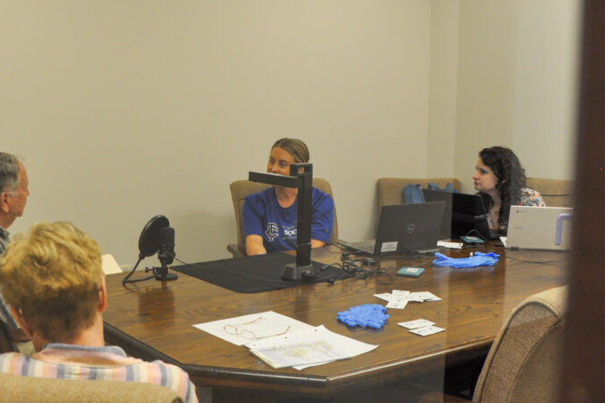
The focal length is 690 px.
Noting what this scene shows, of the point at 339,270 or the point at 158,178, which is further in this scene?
the point at 158,178

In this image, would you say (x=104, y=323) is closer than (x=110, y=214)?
Yes

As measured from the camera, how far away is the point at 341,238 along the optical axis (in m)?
4.35

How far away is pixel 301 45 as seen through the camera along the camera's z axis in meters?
4.09

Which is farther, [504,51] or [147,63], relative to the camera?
[147,63]

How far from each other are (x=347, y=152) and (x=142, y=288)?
237 cm

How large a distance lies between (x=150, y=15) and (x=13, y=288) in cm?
258

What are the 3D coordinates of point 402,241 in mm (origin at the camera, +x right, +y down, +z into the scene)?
(389, 154, 2721)

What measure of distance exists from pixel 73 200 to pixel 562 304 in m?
3.19

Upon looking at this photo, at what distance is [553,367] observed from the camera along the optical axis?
0.39 meters

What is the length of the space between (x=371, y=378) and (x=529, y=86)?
43.6 inches

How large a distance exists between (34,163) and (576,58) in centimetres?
314

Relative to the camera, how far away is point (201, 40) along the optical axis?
366 centimetres

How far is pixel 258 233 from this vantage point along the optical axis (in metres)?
3.15

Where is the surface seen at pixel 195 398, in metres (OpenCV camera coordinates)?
(-0.19, 0.35, 1.21)

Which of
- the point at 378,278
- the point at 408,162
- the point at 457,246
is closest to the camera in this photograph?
the point at 378,278

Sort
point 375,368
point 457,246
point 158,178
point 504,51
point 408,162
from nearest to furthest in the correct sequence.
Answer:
1. point 504,51
2. point 375,368
3. point 457,246
4. point 158,178
5. point 408,162

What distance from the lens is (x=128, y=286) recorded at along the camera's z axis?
2.24 metres

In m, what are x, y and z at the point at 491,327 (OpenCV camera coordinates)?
(0.50, 0.33, 1.86)

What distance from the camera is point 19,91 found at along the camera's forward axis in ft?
10.1

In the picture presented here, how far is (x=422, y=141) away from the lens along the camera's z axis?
12.3 ft

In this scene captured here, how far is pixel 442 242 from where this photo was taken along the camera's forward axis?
9.66 ft

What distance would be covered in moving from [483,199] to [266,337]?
63 centimetres
